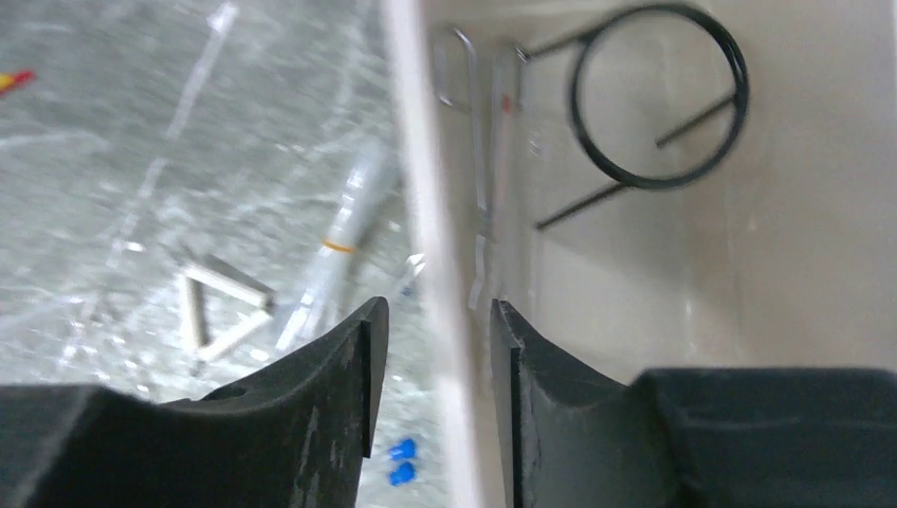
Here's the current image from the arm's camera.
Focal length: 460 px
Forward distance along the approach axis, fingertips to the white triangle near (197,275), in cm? 10.6 centimeters
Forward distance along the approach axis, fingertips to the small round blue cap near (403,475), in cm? 0.7 centimeters
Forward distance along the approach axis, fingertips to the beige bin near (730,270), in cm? 10.5 centimeters
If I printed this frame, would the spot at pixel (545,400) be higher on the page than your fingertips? No
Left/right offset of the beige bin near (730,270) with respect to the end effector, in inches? Right by 7.4 inches
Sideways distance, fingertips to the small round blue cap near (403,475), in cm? Left by 3.3 centimeters
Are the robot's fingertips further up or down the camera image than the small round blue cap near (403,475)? Up
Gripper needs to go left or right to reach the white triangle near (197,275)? Left
